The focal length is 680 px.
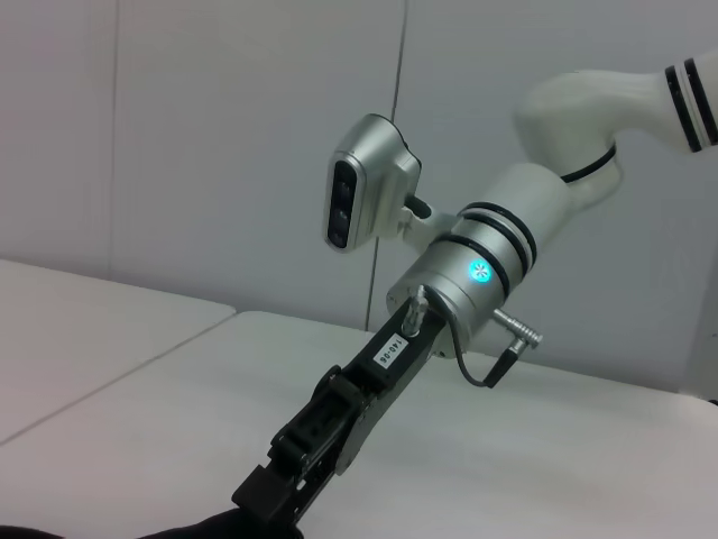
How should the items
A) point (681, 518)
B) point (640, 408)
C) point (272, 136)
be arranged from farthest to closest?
point (272, 136) → point (640, 408) → point (681, 518)

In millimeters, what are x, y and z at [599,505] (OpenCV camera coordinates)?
(188, 176, 522)

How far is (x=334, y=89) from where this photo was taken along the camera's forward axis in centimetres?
84.9

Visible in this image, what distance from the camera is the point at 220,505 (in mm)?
463

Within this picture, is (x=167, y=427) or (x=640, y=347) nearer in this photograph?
(x=167, y=427)

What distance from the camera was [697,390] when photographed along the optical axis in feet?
2.681

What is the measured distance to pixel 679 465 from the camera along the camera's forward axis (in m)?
0.605

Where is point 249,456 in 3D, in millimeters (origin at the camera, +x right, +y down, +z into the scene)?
(-79, 142, 532)

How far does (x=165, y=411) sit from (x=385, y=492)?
0.681 ft

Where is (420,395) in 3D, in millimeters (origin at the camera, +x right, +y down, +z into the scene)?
(69, 124, 693)

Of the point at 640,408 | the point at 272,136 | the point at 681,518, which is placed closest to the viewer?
the point at 681,518

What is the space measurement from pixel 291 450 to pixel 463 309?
0.145 metres

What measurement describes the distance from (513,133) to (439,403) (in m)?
0.340

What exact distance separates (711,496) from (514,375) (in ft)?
0.844

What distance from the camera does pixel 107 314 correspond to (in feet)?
2.678

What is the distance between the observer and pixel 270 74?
86.3 cm

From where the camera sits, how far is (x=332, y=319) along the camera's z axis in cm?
91.1

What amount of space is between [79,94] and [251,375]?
49.2cm

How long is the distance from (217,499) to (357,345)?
1.230 feet

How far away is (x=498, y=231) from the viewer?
46.5cm

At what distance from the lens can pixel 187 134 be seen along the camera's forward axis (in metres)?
0.904

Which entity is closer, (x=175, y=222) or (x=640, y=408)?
(x=640, y=408)

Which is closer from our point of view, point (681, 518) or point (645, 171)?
point (681, 518)
